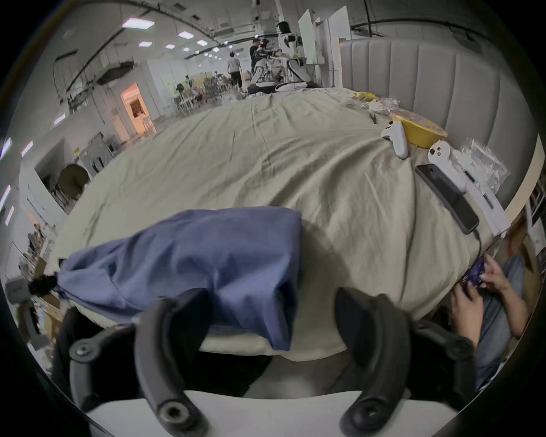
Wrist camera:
Question: What distance is the spot at pixel (344, 88) from the camera at? Answer in mm. Tell me briefly.
Answer: 728 mm.

Question: Which of the two, the spot at pixel (302, 96) or the spot at pixel (238, 98), is further from the camera? Tell me briefly.
Answer: The spot at pixel (238, 98) is deeper.

Question: Tell me which of the spot at pixel (376, 223) and the spot at pixel (193, 145) is more distant from the lens. Tell me briefly.
Answer: The spot at pixel (193, 145), it's more distant.

Question: nearer the camera? the spot at pixel (348, 195) or the spot at pixel (268, 82)
Tell me briefly.
Answer: The spot at pixel (348, 195) is closer to the camera.

Question: If you measured straight from the spot at pixel (193, 145) to the spot at pixel (268, 82) with a ruler, what would you get? Answer in mm. Tell me briefly.
Answer: It comes to 3844 mm.

Question: Give the 3D distance separating the spot at pixel (344, 88) and the spot at pixel (238, 98). Answer in mm. Tell me briefly.
Answer: About 4343 mm.

